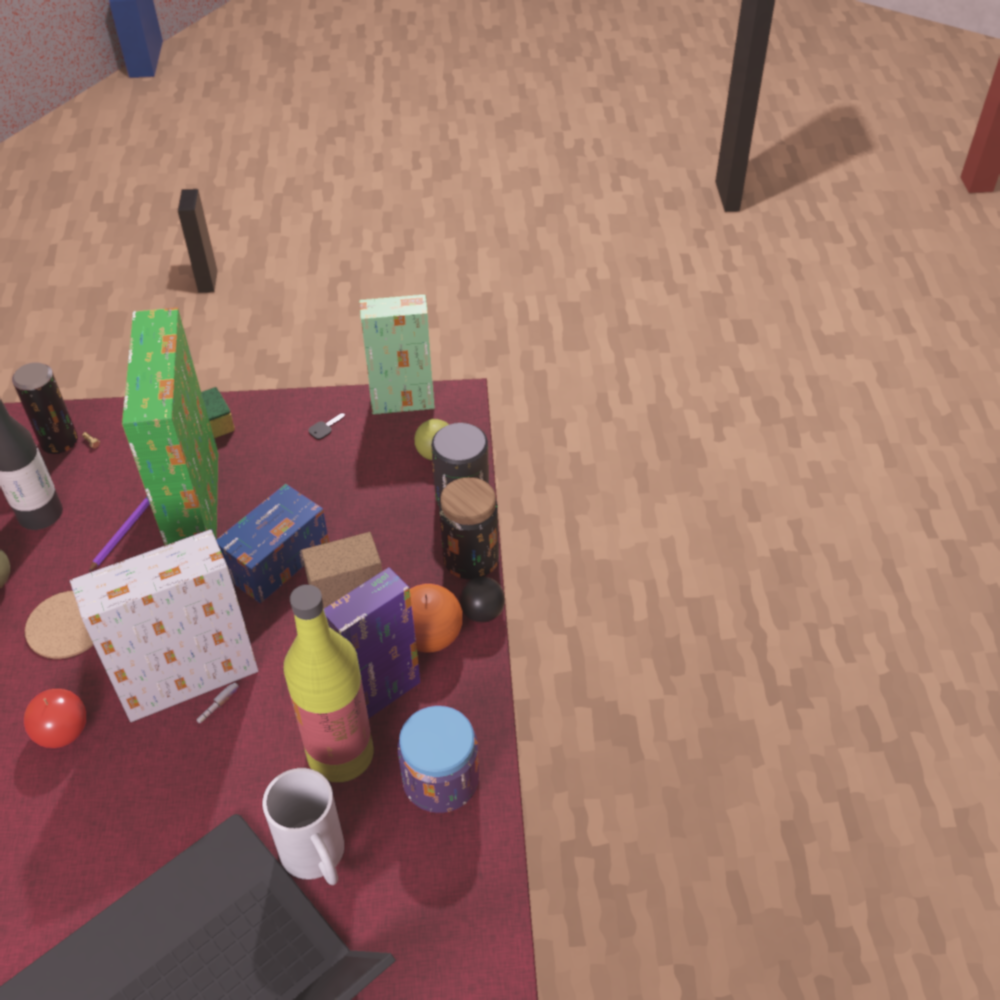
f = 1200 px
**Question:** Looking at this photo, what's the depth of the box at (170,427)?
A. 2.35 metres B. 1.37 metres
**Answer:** B

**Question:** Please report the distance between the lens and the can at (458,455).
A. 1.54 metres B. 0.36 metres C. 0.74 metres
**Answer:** A

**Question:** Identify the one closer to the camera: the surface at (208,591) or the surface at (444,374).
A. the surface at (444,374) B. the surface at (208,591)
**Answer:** B

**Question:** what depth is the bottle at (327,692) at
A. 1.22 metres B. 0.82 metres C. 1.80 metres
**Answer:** A

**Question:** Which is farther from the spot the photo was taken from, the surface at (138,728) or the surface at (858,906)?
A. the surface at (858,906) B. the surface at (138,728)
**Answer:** A

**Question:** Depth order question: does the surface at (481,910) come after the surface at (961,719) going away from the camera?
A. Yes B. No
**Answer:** B

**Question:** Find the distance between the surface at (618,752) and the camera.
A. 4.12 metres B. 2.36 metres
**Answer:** B

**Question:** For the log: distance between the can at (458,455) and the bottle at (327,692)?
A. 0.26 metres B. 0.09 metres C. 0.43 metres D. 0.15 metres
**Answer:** C

